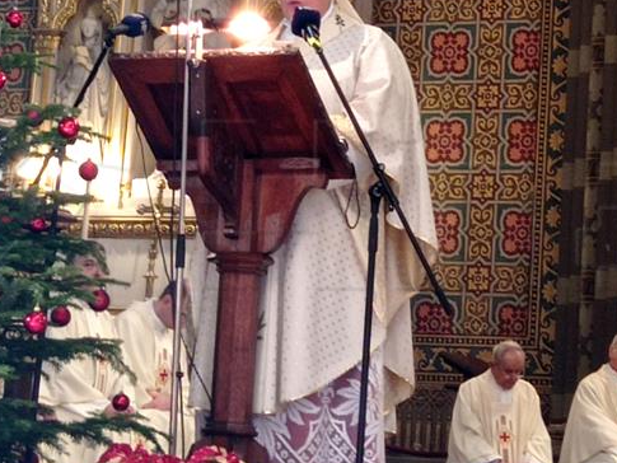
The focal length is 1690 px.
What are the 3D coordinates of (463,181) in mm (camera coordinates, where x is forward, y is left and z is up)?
(9888, -906, 293)

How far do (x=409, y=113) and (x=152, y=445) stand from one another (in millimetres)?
2457

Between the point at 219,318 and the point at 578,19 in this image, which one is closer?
the point at 219,318

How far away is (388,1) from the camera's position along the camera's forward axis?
1022cm

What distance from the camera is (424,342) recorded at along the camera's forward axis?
982 centimetres

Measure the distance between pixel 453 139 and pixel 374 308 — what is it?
4.61m

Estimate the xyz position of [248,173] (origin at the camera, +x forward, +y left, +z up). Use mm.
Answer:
(5240, 185, 179)

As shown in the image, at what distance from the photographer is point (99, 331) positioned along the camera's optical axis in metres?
8.31

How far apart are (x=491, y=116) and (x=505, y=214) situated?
588 millimetres

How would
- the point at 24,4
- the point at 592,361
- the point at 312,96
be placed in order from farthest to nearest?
the point at 24,4 → the point at 592,361 → the point at 312,96

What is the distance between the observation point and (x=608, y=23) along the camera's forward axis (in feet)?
30.8

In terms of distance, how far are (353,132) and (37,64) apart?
1.03 metres

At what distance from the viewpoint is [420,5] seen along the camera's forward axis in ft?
33.4

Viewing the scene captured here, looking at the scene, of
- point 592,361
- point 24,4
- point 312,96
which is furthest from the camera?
point 24,4

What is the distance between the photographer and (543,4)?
9942mm

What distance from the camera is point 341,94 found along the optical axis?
16.0 ft

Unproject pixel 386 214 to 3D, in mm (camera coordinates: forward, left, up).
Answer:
(5558, -255, 56)

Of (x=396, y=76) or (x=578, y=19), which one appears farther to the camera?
(x=578, y=19)

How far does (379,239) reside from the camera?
557 centimetres

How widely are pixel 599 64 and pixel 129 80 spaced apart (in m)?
4.94

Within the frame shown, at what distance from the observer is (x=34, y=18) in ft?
35.6

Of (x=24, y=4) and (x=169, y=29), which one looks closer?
(x=169, y=29)

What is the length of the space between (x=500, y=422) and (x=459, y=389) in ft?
0.93
